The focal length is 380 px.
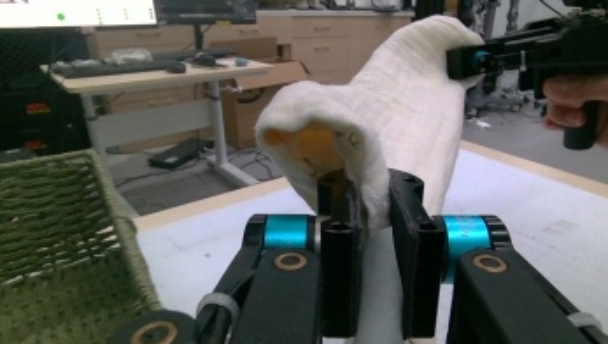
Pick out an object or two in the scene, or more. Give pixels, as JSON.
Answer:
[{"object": "cloth", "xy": [379, 123]}]

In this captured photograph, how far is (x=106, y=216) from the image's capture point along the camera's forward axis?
15.52 inches

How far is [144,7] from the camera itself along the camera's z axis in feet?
5.17

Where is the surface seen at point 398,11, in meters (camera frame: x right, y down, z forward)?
(0.854, -1.439, 3.392)

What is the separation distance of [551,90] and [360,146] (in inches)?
10.46

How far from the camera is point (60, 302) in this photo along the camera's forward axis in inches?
13.62

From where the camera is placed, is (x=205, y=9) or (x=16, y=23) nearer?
(x=16, y=23)

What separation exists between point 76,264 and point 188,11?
165.9 cm

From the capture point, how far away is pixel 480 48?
29.0 centimetres

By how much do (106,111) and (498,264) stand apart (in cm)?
254.4

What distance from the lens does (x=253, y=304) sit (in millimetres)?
61

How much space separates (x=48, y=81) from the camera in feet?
7.65

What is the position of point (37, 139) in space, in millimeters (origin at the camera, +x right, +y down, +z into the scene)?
(-1608, -194, 2395)

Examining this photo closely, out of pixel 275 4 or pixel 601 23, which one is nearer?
pixel 601 23

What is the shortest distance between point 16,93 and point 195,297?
8.144 ft

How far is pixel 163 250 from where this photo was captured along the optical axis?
0.43m

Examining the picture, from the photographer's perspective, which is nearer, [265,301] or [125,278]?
[265,301]

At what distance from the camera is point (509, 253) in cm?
7.1
